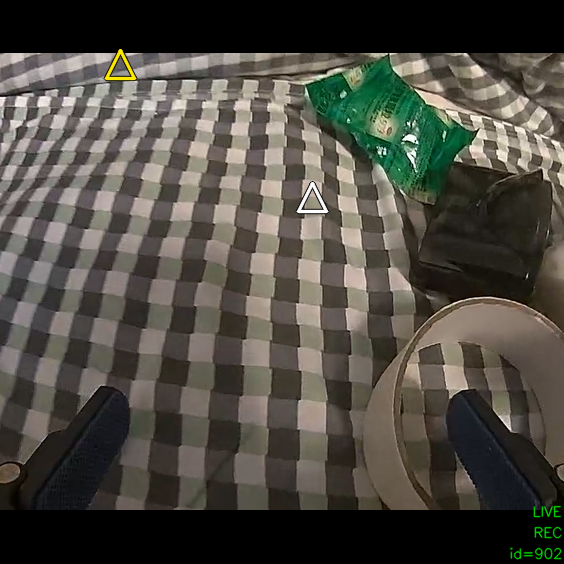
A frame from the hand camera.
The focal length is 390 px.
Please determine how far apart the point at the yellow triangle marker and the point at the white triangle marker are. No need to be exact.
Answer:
15 cm
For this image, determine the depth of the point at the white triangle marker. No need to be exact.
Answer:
17 cm
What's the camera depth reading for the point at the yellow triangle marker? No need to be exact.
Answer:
20 cm
